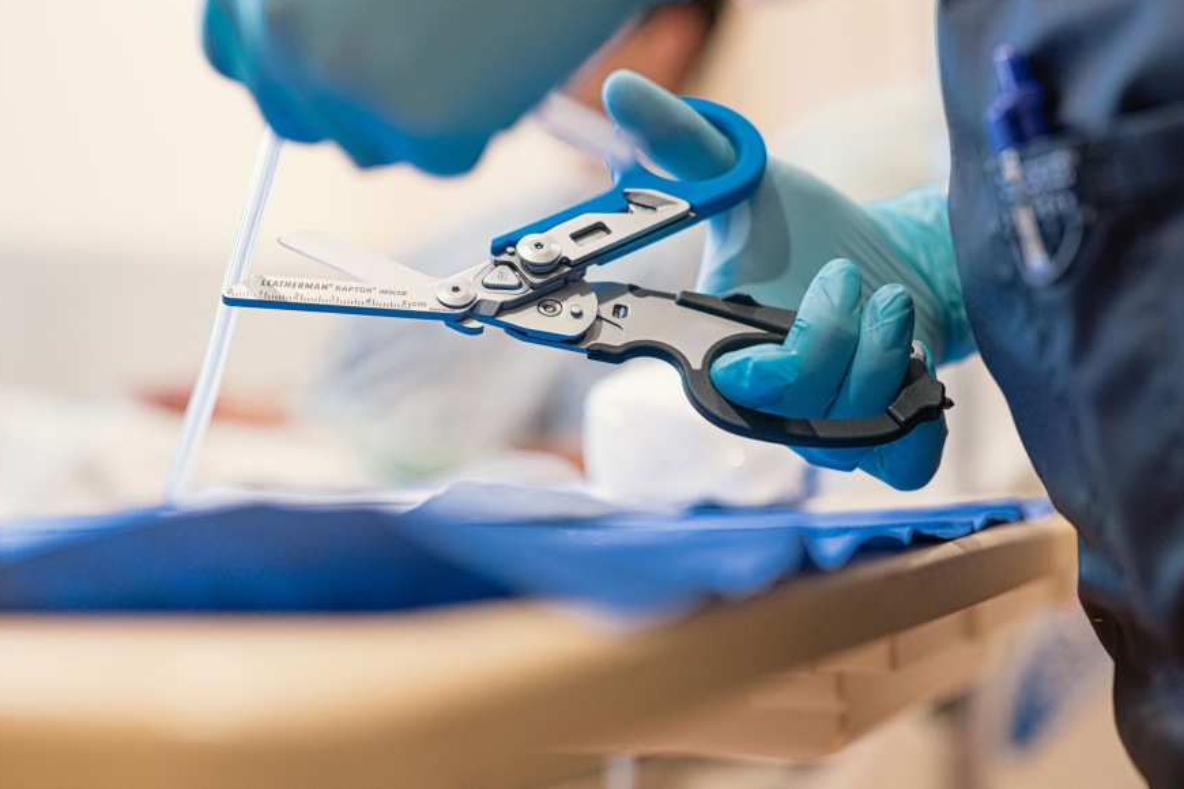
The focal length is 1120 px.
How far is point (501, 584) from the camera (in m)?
0.187
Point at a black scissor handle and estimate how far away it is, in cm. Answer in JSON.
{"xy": [777, 426], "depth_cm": 24.2}
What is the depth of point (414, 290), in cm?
24.9
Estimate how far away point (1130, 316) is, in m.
0.224
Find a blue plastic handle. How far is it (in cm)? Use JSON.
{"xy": [685, 191], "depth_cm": 27.9}
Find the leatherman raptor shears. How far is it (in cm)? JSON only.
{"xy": [606, 310], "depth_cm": 25.6}
